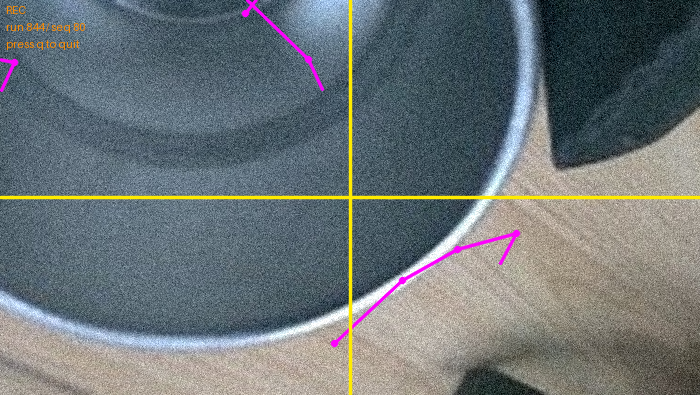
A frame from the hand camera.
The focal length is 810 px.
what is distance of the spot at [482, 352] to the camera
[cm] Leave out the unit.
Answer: 26.7
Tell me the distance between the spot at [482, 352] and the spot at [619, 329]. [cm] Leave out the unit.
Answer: 4.5
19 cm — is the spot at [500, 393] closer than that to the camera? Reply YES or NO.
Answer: NO
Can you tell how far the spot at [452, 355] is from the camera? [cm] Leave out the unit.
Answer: 26.6
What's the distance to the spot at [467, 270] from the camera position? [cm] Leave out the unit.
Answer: 23.9
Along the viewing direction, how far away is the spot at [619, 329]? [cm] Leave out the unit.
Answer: 27.2
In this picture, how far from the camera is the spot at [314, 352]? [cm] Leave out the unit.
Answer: 25.2
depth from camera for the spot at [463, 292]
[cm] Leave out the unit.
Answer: 24.5
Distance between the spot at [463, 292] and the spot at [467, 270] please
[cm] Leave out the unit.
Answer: 0.9
